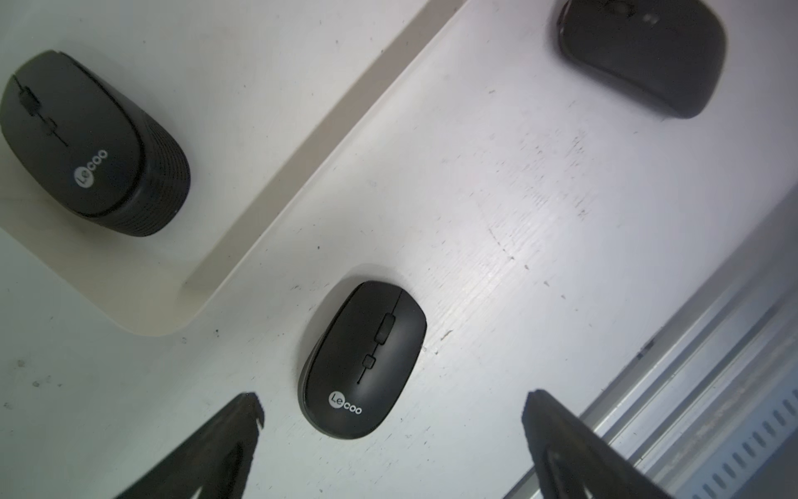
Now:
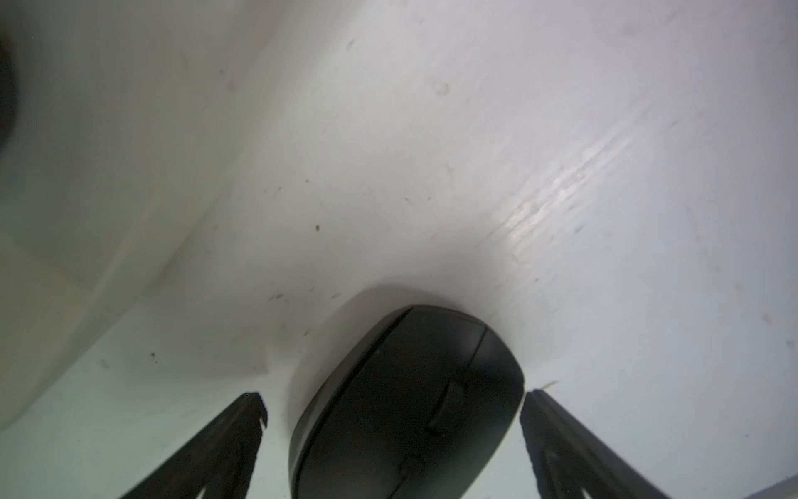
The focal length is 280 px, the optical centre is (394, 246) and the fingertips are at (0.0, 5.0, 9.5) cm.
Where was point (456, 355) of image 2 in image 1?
[388, 302]
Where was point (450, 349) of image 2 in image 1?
[384, 299]
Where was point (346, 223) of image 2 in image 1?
[332, 244]
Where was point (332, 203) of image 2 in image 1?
[326, 235]
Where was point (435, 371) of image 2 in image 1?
[378, 311]
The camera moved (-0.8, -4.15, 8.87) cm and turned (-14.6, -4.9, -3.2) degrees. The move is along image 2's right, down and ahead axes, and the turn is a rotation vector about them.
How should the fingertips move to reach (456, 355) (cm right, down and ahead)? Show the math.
Match in image 1: (388, 302)
Lens distortion: small
Without the rotation = (388, 302) rotated by (14.6, 4.9, 3.2) degrees = (411, 230)
Shift in y = 230 - 355 = -125 px
Pixels from centre = 230 - 246 = -16 px
Depth = (focal length * move down - pixels from centre * move ahead) / shift = (280 * (-4.15) - (-16) * 8.87) / (-125) = (-1162 - (-141.92)) / (-125) = -1020.08 / (-125) = 8.2 cm
Right of the camera ~ 1.8 cm
Down from the camera ~ 3.0 cm
From the fingertips = (right, down, depth) - fingertips = (1.8, 3.0, 8.2) - (0.0, 5.0, 9.5) = (1.8, -2.0, -1.3) cm
Between the fingers? no
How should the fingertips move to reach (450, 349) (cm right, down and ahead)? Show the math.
Match in image 1: (384, 299)
Lens distortion: small
Without the rotation = (384, 299) rotated by (14.6, 4.9, 3.2) degrees = (407, 227)
Shift in y = 227 - 349 = -122 px
Pixels from centre = 227 - 246 = -19 px
Depth = (focal length * move down - pixels from centre * move ahead) / shift = (280 * (-4.15) - (-19) * 8.87) / (-122) = (-1162 - (-168.53)) / (-122) = -993.47 / (-122) = 8.1 cm
Right of the camera ~ 1.6 cm
Down from the camera ~ 2.8 cm
From the fingertips = (right, down, depth) - fingertips = (1.6, 2.8, 8.1) - (0.0, 5.0, 9.5) = (1.6, -2.2, -1.4) cm
Between the fingers? no
